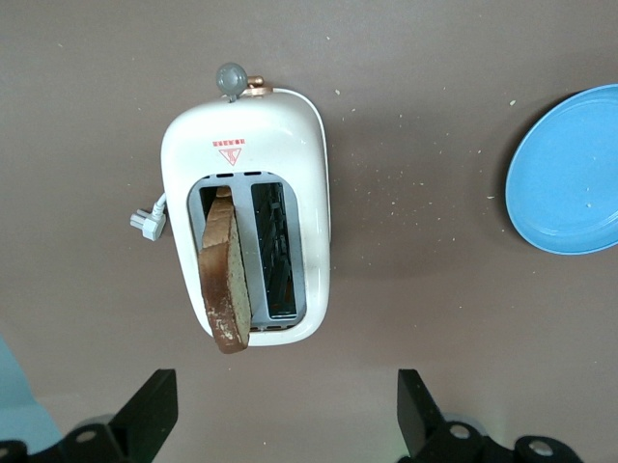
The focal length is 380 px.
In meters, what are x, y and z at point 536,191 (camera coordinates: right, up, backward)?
(0.271, 0.054, -0.449)

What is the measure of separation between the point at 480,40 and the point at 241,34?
0.828ft

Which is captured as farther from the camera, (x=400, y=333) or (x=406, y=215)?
(x=400, y=333)

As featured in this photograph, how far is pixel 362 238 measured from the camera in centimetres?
48.5

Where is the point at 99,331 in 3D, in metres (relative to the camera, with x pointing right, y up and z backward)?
(-0.315, -0.142, -0.552)

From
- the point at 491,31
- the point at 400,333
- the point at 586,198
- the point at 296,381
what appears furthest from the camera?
the point at 296,381

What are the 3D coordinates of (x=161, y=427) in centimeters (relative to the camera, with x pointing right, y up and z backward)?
(-5.5, -7.1, -13.6)

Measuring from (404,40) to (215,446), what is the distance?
0.68 m

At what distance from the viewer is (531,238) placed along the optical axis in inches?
18.07

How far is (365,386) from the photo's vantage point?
0.59m

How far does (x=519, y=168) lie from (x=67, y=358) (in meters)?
0.69

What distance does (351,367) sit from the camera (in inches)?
22.54

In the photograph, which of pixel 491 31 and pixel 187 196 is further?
pixel 491 31

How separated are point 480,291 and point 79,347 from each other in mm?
596

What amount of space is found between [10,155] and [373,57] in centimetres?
44.4

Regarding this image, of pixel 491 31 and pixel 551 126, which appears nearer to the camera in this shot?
pixel 491 31

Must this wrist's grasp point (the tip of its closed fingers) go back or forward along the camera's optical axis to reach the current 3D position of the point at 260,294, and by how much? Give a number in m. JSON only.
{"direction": "forward", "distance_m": 0.173}

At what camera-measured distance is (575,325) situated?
53.5 cm

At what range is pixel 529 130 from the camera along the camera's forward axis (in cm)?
40.6

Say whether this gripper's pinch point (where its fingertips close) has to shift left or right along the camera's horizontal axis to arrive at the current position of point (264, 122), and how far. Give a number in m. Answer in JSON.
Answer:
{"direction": "left", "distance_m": 0.025}

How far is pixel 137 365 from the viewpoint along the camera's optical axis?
577mm

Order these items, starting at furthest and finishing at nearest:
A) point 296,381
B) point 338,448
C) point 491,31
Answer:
point 338,448
point 296,381
point 491,31

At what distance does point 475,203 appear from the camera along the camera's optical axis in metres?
0.46

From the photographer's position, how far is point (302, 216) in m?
0.30

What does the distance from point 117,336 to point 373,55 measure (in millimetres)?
519

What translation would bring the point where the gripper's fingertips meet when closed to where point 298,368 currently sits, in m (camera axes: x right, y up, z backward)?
(-0.010, -0.142, -0.410)

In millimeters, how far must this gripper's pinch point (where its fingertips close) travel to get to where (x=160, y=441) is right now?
55
